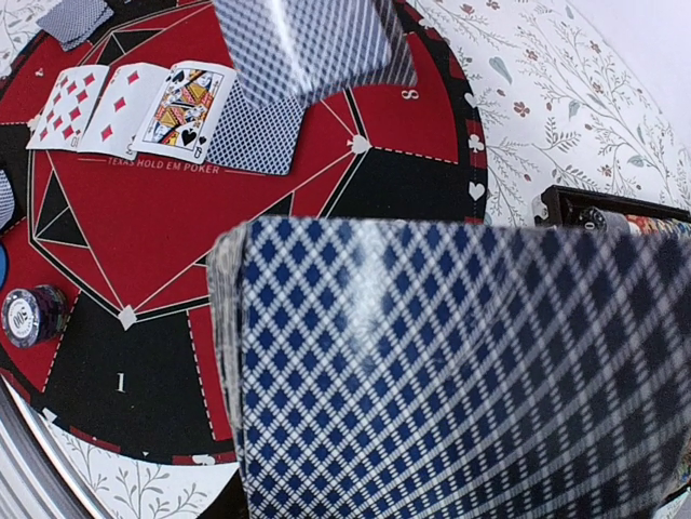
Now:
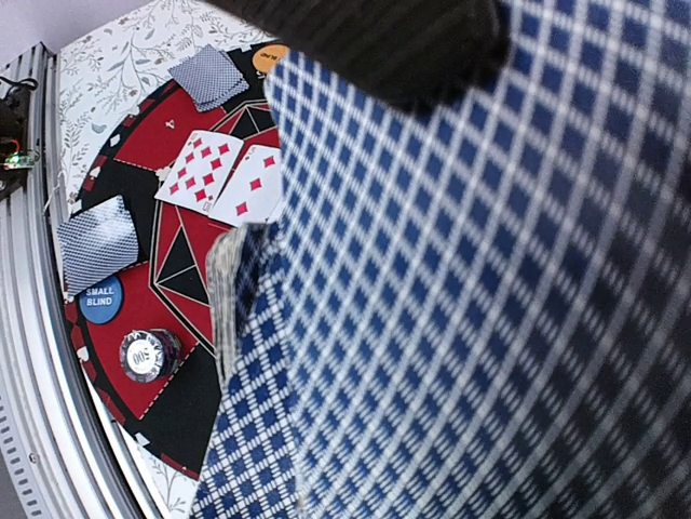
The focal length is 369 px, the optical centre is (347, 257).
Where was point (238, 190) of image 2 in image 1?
[104, 116]
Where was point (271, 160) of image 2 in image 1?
[135, 75]
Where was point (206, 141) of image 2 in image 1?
[72, 77]
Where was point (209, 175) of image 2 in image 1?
[76, 109]
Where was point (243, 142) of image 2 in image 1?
[109, 67]
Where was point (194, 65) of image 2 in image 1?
[61, 10]
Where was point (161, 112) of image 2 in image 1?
[31, 65]
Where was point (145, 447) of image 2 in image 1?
[54, 422]
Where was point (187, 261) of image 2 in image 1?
[60, 204]
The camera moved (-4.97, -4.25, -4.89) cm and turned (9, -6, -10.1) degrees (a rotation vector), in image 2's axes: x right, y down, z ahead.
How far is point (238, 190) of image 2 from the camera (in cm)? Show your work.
Match in image 1: (104, 116)
Lens distortion: too large to triangulate
Depth by eye ~ 31.5 cm
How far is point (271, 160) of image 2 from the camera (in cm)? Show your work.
Match in image 1: (135, 75)
Lens distortion: too large to triangulate
Depth by eye ~ 32.4 cm
